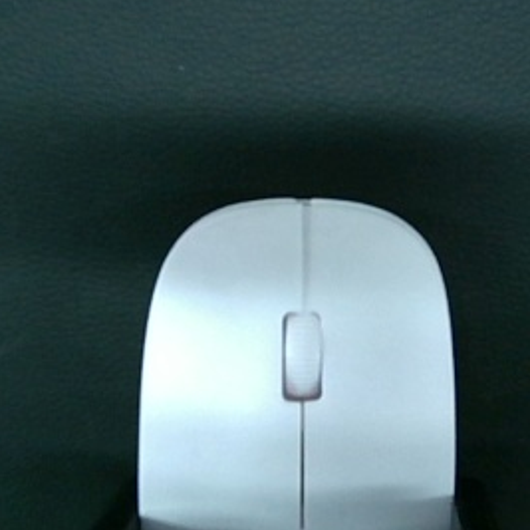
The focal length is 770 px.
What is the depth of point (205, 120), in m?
0.15
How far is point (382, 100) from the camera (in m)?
0.15
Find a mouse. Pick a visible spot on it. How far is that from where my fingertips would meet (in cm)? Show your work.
Where the fingertips would meet: at (301, 515), depth ~ 16.4 cm
Mouse: at (296, 439), depth ~ 13.8 cm
Ahead = object depth - fingertip depth = 13.8 - 16.4 = -2.6 cm
Right of the fingertips ~ 0.1 cm
Down from the fingertips ~ -2.4 cm
Straight-line distance = sqrt(ahead**2 + right**2 + down**2) = sqrt((-2.6)**2 + 0.1**2 + (-2.4)**2) = 3.5 cm
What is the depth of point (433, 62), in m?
0.15
